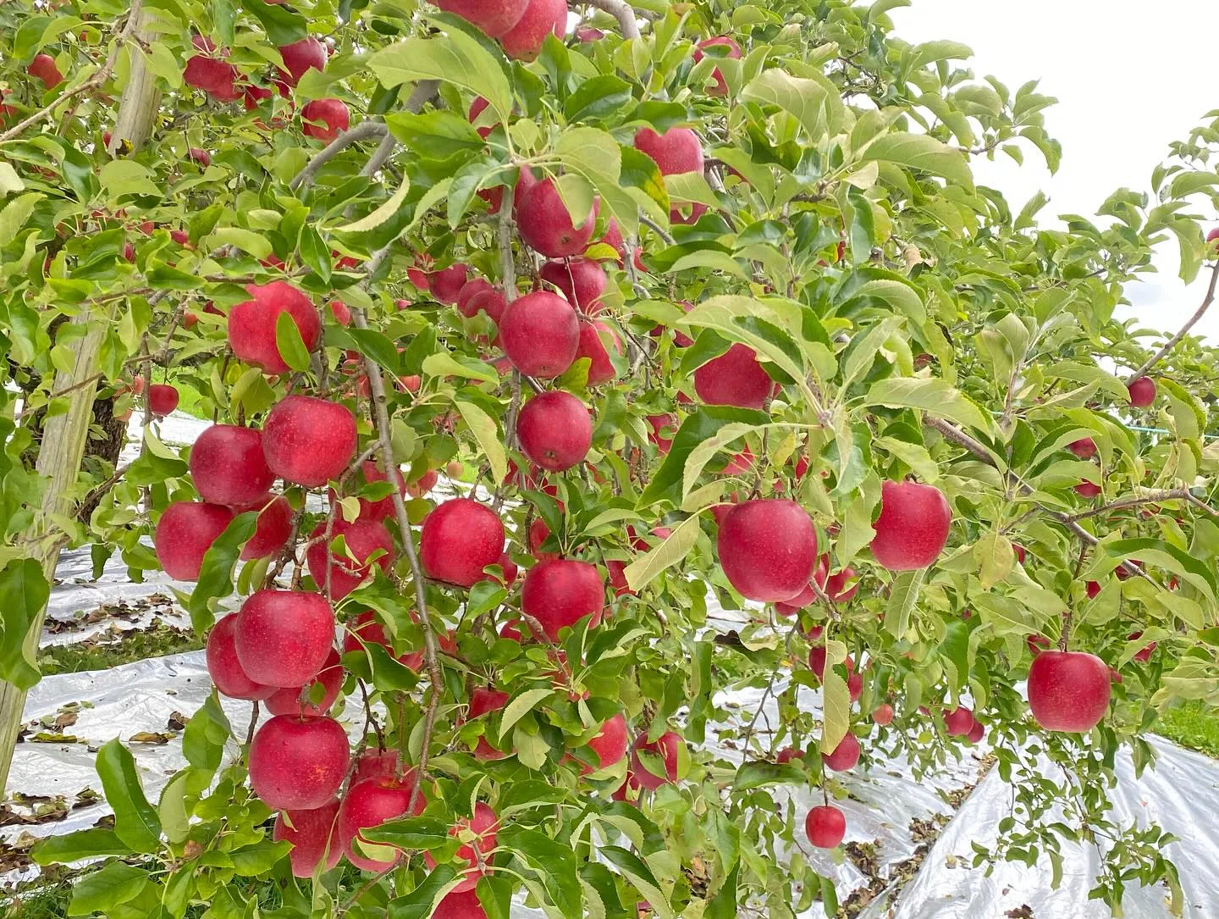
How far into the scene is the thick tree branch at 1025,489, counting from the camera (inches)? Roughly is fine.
~35 inches
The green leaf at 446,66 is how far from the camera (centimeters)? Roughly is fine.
~68 centimeters
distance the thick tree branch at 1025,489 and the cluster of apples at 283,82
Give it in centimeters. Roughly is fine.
~107 centimeters
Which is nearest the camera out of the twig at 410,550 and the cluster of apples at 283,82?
the twig
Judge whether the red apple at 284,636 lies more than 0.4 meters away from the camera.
yes
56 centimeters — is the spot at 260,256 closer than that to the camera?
no
